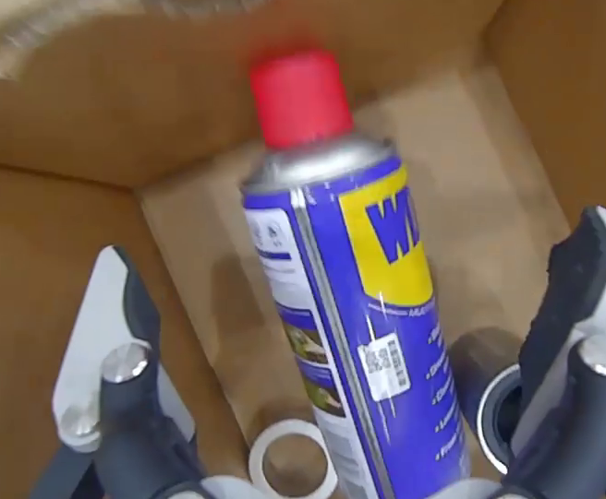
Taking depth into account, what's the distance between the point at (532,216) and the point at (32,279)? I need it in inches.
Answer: about 9.1in
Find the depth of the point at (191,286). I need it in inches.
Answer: about 10.2in
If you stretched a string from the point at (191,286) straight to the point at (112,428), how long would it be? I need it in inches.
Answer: about 7.2in
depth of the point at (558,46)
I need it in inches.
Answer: about 7.1in
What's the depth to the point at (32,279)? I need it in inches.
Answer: about 6.2in
